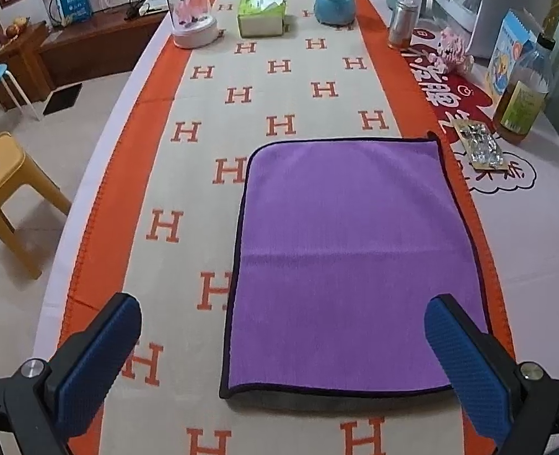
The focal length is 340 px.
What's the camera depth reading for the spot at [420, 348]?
32.1 centimetres.
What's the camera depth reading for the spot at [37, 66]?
170.9 centimetres.
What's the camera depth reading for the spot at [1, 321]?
108.8 centimetres.
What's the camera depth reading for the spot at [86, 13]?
174.2 centimetres.
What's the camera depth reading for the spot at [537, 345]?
30.7 centimetres.
